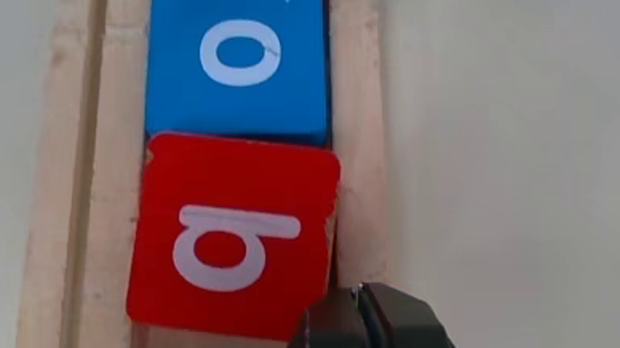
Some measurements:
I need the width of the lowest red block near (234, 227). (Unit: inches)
1.2 in
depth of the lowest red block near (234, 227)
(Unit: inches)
3.9 in
